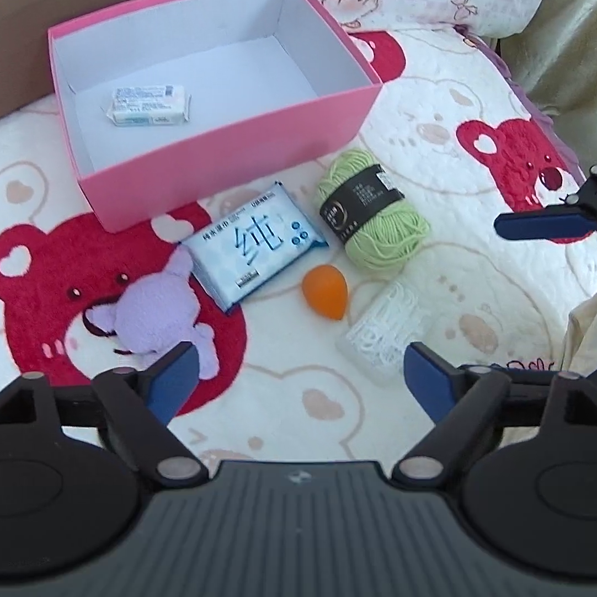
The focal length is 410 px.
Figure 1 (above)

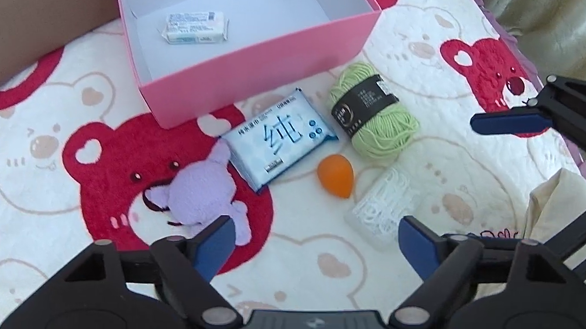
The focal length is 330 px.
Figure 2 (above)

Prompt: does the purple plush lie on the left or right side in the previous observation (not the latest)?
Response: Left

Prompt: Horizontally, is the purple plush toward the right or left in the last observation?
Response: Left

